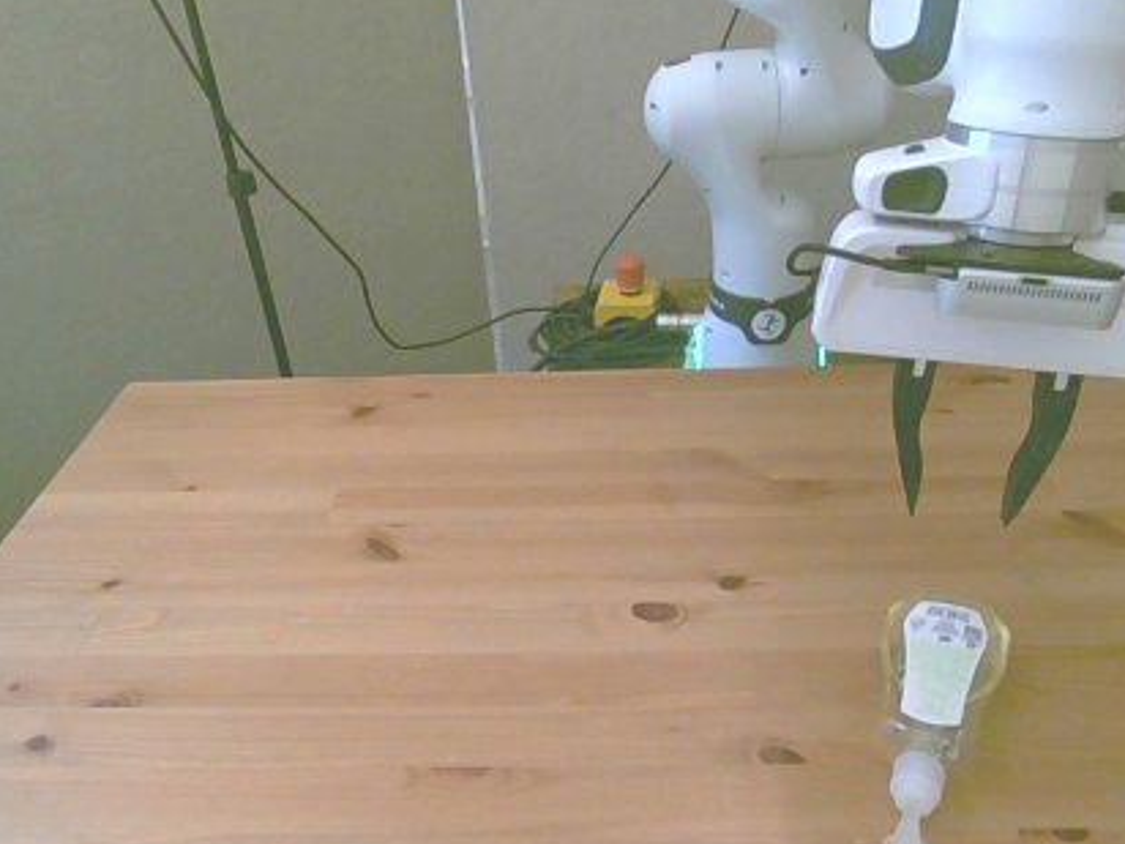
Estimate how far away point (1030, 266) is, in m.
0.562
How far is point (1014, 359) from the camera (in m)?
0.581
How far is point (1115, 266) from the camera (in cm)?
55.3
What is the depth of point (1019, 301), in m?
0.568
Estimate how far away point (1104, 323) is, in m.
0.565
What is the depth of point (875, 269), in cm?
57.6
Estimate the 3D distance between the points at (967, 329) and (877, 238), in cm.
7.1
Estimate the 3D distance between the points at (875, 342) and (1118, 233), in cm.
13.2
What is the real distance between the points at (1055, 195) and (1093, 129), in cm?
3.3
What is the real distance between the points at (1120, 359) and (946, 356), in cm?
8.8
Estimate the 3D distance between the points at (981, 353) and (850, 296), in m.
0.077
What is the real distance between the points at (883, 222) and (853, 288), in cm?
4.0
